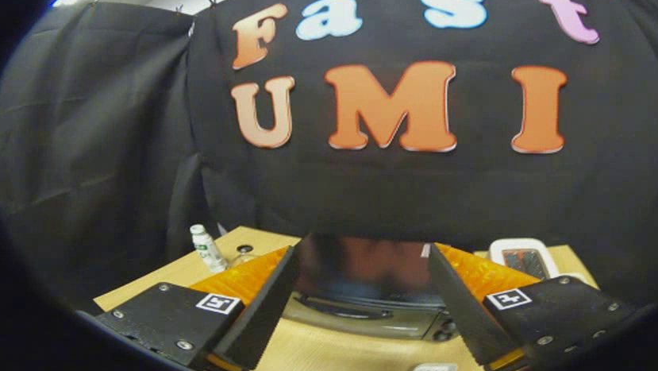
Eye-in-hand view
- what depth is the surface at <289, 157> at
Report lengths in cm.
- Roughly 85.8 centimeters from the viewpoint.
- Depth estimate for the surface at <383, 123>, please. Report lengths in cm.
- 68.3 centimeters from the camera.
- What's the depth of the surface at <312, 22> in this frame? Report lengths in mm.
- Roughly 664 millimeters from the viewpoint.
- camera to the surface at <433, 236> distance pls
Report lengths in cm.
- 73.0 centimeters, roughly.
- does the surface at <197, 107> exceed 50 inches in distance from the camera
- No
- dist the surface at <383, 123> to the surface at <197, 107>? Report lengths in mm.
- Best guess: 816 millimeters.
